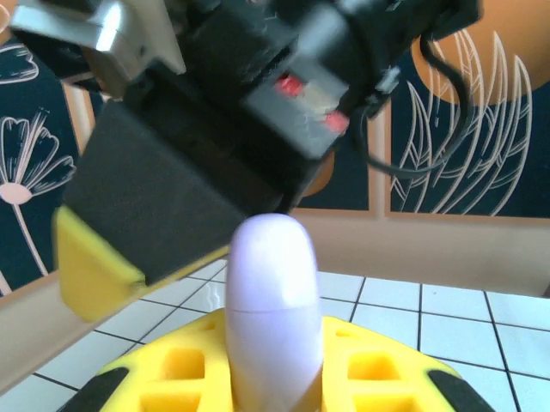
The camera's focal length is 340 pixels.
**Question:** How far into the scene is the surface at (149, 220), counting from the camera in inches? Use a full sentence.
**Answer:** The distance from the camera to the surface at (149, 220) comes out to 3.8 inches.

**Question:** How far into the scene is the surface at (63, 15), counting from the camera in inches? Use a full sentence.
**Answer:** The distance from the camera to the surface at (63, 15) comes out to 4.6 inches.

**Question:** How far into the scene is the surface at (113, 228), counting from the camera in inches? Use a full sentence.
**Answer:** The distance from the camera to the surface at (113, 228) comes out to 3.8 inches.

**Question:** How far into the scene is the surface at (452, 316), counting from the camera in inches? Use a full sentence.
**Answer:** The distance from the camera to the surface at (452, 316) comes out to 20.4 inches.

**Question:** How far into the scene is the surface at (46, 243), counting from the camera in inches? Use a full sentence.
**Answer:** The distance from the camera to the surface at (46, 243) comes out to 20.6 inches.

**Question:** How far into the scene is the surface at (542, 209), counting from the camera in inches? Use a full sentence.
**Answer:** The distance from the camera to the surface at (542, 209) comes out to 22.5 inches.

**Question:** Tell me the distance from the camera to the surface at (42, 98). Measure in inches. Use a full sentence.
**Answer:** Along the camera's viewing axis, the surface at (42, 98) is 20.1 inches out.

